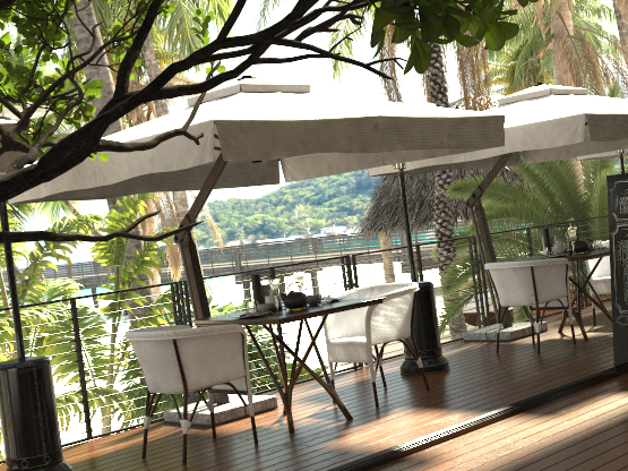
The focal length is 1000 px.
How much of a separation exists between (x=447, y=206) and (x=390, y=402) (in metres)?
9.57

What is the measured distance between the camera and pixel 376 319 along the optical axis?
6919 millimetres

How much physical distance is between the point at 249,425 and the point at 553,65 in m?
14.1

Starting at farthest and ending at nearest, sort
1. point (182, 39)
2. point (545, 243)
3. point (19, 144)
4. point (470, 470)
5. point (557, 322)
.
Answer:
1. point (182, 39)
2. point (557, 322)
3. point (545, 243)
4. point (470, 470)
5. point (19, 144)

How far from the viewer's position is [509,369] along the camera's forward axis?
764 centimetres

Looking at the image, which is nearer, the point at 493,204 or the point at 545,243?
the point at 545,243

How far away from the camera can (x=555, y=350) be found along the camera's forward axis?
8.28 metres

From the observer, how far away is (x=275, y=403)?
7.32 metres

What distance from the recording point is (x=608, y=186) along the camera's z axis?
7.46 m

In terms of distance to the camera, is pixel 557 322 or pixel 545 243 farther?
pixel 557 322

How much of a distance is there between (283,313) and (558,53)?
14.1 meters

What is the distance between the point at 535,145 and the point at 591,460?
3.45 metres

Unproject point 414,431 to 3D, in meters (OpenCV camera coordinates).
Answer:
(0.60, 1.16, 5.91)

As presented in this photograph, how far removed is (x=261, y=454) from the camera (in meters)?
5.88

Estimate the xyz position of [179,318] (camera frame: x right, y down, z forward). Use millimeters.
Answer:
(-996, 620, 7605)

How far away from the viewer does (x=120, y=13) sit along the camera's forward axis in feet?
98.4

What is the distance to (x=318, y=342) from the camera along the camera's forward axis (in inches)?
1144

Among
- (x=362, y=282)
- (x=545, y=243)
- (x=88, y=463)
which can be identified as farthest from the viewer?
(x=362, y=282)

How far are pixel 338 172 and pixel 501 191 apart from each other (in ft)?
27.3

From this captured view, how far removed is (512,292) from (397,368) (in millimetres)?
1157

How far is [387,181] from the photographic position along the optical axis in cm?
2697

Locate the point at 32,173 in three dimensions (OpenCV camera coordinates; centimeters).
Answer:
(-42, -9, 154)

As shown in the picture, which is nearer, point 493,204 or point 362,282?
point 493,204
